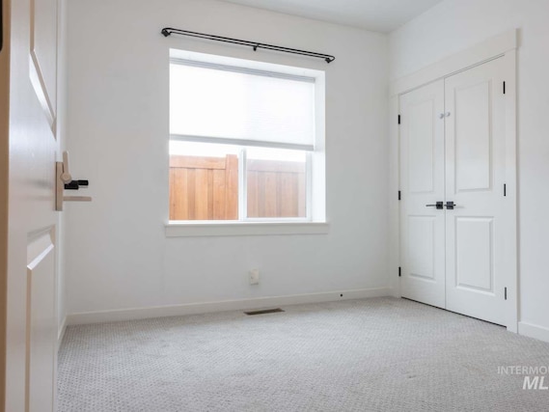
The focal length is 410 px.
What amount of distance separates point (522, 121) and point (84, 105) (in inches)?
127

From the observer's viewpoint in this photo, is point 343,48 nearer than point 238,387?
No

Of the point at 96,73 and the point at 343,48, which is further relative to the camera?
the point at 343,48

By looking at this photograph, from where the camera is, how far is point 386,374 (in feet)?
6.93

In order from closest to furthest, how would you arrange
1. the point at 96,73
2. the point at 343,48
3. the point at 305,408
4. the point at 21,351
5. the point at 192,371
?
the point at 21,351 → the point at 305,408 → the point at 192,371 → the point at 96,73 → the point at 343,48

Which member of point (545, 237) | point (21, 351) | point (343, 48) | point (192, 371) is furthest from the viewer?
point (343, 48)

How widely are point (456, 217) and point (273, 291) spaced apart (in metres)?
1.72

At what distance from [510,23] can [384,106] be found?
56.8 inches

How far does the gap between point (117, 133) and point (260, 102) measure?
4.38ft

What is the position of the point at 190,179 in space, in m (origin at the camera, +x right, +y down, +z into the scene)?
(-0.74, -0.23, 3.67)

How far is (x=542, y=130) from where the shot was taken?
2756mm

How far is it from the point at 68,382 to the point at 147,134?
77.5 inches

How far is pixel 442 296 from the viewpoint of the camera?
3600 millimetres

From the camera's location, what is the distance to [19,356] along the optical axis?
0.41 metres

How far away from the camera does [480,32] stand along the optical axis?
3.26 m

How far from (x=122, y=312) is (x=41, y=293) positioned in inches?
110

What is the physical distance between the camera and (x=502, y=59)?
10.0ft

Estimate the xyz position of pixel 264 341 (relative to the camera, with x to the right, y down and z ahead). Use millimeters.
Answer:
(-63, 884, 2707)

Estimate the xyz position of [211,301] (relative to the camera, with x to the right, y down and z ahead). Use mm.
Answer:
(-535, 815, 3539)

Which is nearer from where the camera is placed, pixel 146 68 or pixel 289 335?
pixel 289 335

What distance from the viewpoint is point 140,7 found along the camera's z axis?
133 inches

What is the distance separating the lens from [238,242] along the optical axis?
3.66 metres

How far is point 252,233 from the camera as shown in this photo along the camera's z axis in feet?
12.2
